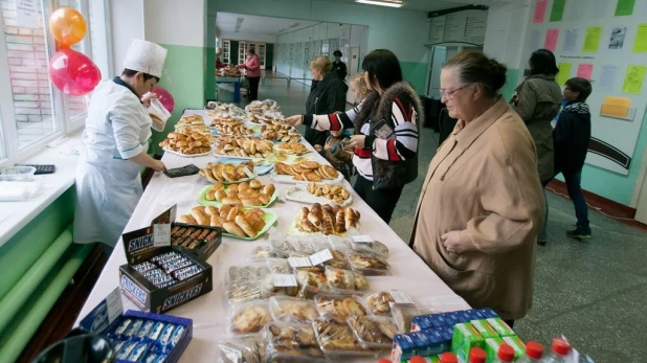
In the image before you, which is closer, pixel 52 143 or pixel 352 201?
pixel 352 201

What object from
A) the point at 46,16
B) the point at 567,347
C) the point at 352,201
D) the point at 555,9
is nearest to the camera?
the point at 567,347

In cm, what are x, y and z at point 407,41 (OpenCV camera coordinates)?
(212, -353, 1016)

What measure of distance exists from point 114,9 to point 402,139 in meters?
3.98

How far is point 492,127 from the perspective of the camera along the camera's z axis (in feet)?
4.29

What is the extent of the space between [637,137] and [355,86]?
137 inches

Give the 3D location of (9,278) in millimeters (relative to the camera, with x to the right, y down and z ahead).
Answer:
(-1408, 437, 1810)

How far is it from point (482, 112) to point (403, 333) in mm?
813

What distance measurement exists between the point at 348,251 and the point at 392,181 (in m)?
0.83

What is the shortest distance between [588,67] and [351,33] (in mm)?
7458

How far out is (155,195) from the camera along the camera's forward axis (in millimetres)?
1950

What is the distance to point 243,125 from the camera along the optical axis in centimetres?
388

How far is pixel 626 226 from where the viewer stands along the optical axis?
4.12m

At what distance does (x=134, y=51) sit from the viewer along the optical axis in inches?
86.6

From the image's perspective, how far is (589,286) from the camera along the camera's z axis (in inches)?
114

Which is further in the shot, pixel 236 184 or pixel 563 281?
pixel 563 281

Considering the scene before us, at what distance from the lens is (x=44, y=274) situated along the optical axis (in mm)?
2016

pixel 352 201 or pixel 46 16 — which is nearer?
pixel 352 201

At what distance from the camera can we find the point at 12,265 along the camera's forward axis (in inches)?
72.1

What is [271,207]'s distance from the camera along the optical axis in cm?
190

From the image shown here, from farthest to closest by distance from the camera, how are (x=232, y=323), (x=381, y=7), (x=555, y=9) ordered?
1. (x=381, y=7)
2. (x=555, y=9)
3. (x=232, y=323)

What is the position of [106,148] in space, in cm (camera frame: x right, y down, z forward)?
(-119, -18, 221)

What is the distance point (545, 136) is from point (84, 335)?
3.73m
